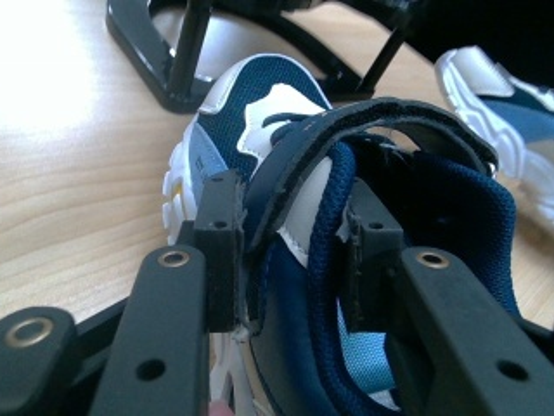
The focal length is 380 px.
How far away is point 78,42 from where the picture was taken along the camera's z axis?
0.294m

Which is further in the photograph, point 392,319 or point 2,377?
point 392,319

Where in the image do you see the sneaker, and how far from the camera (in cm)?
(255,111), 16.0 cm

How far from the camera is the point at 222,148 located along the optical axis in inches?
5.65

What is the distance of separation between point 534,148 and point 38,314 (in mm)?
359

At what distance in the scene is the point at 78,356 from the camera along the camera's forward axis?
61 millimetres

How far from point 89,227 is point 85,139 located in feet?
0.229

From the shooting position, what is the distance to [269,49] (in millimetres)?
432

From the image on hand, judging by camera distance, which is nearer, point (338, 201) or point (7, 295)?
point (338, 201)

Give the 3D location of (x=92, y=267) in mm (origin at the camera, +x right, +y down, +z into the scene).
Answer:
(-89, 29, 176)

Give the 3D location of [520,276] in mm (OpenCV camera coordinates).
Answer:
(202, 57, 322)

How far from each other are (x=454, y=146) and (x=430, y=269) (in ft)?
0.145

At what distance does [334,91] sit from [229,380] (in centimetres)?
34.5

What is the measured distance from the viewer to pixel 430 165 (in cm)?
10.3

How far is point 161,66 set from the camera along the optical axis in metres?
0.293

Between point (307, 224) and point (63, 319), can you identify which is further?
point (307, 224)

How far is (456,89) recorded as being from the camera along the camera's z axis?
318 mm

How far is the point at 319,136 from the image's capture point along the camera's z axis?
3.30 inches
